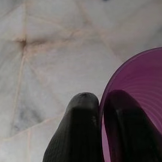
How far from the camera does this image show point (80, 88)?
0.707 m

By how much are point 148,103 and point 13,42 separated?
0.697 metres

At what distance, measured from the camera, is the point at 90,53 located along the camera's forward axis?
721mm

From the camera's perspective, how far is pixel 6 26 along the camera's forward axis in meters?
0.786

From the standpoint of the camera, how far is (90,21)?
740mm

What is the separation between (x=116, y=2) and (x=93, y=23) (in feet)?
0.358

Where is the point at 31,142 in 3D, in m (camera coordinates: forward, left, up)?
(0.699, 0.157, -0.193)

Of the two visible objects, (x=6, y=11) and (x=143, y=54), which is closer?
(x=143, y=54)

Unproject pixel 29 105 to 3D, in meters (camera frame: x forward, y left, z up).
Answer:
(0.720, 0.169, -0.078)

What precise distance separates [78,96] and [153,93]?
0.069 m

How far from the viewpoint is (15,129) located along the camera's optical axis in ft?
2.342

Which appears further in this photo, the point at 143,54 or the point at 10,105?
the point at 10,105

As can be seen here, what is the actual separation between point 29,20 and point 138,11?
0.379 meters

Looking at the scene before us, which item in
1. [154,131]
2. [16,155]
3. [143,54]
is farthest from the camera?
[16,155]

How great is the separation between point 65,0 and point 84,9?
0.078m

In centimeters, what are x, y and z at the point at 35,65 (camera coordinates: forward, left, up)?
(74.0, 15.3, 5.3)

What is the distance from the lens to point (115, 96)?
0.296 ft

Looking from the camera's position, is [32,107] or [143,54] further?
[32,107]

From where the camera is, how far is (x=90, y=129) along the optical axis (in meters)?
0.066

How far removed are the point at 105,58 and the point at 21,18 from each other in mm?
325

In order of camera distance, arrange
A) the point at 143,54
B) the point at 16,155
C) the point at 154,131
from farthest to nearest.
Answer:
the point at 16,155, the point at 143,54, the point at 154,131

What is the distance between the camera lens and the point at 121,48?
2.349ft

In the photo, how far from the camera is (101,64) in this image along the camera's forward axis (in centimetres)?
71.1
